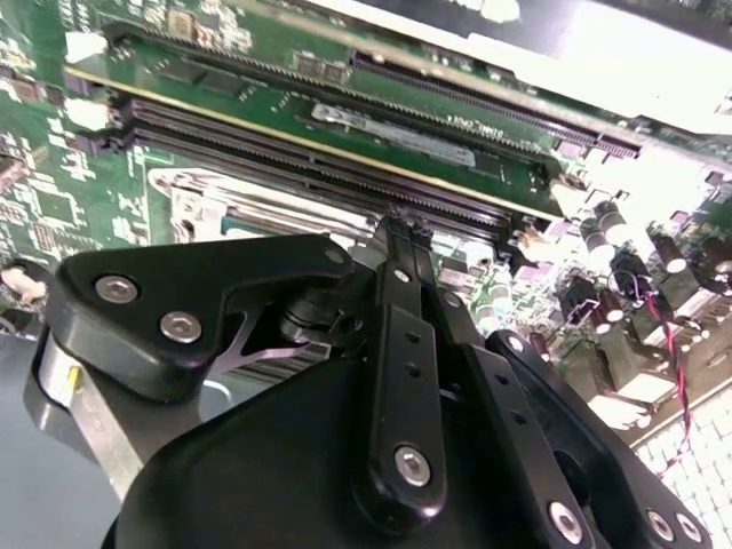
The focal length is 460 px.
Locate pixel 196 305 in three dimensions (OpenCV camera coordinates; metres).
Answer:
(-0.028, 0.006, 0.077)

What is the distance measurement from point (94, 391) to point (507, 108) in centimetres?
11.8

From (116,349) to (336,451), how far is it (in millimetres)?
36

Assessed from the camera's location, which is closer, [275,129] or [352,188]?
[275,129]

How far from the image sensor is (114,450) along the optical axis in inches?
2.64

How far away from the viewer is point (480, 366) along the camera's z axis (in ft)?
0.300

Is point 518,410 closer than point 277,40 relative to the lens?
Yes

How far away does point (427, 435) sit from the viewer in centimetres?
6.8

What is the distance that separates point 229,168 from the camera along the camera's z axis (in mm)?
157

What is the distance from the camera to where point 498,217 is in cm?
15.7

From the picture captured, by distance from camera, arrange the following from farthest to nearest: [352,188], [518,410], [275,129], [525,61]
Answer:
[352,188] > [275,129] > [518,410] > [525,61]

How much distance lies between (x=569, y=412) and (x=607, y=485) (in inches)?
0.65

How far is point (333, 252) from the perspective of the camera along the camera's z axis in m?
0.117

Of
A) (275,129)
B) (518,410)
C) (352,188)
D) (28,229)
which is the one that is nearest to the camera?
(518,410)

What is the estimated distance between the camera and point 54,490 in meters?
0.195

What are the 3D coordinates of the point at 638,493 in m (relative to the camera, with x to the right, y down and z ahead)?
(0.049, 0.040, 0.080)

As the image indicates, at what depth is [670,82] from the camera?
63 mm

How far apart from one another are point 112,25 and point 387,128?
83 millimetres

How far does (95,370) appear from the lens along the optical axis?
0.230 feet

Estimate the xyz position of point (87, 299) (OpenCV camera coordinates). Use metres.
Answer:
(-0.042, 0.004, 0.068)

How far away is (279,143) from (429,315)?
0.245 feet

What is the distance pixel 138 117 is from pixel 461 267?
12.4 centimetres
